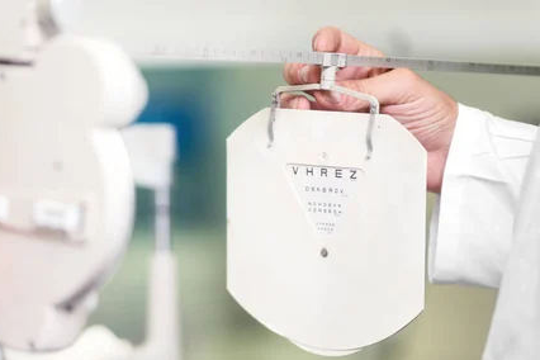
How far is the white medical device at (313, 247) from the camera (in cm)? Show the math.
Edge pixels: (330, 112), (330, 356)
True size ≈ 18.2 cm
Size in pixels = 356 - 112 = 244 px
Focal length ≈ 1970 px
Distance from the camera = focal length * true size / size in pixels = 1970 * 18.2 / 244 = 146.9 cm
